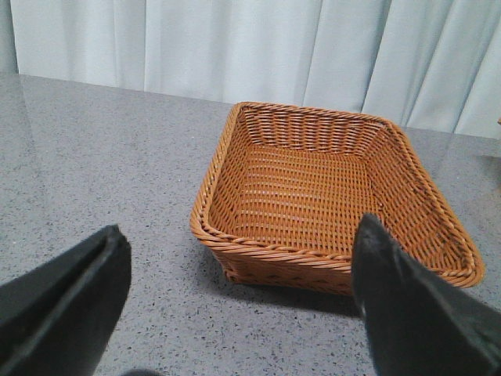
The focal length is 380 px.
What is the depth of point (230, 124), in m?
0.509
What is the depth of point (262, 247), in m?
0.296
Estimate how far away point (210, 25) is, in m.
0.702
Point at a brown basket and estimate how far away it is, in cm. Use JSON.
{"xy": [294, 176], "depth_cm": 51.8}
